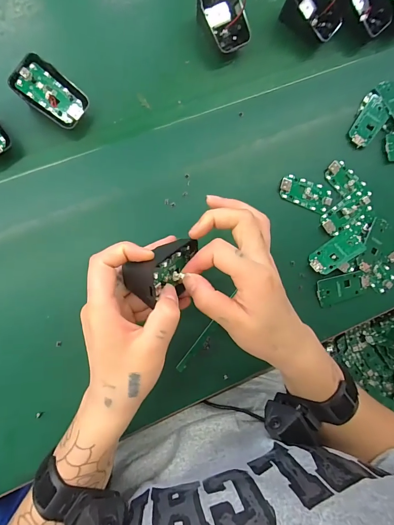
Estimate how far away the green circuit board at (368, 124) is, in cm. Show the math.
Opposite edges: (381, 97), (356, 147)
Physical size: about 6.7 cm
Size in pixels = sqrt((381 - 356)^2 + (147 - 97)^2) = 56 px
Focal length: about 310 px
Distance from the camera = focal length * physical size / size in pixels = 310 * 6.7 / 56 = 37.1 cm
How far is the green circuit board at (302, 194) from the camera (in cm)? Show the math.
Opposite edges: (280, 183), (332, 203)
Physical size: about 6.6 cm
Size in pixels = sqrt((332 - 280)^2 + (203 - 183)^2) = 56 px
Distance from the camera = focal length * physical size / size in pixels = 310 * 6.6 / 56 = 36.5 cm
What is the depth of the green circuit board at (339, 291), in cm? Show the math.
Opposite edges: (316, 295), (362, 284)
Physical size: about 5.4 cm
Size in pixels = sqrt((362 - 316)^2 + (295 - 284)^2) = 47 px
Distance from the camera = focal length * physical size / size in pixels = 310 * 5.4 / 47 = 35.6 cm
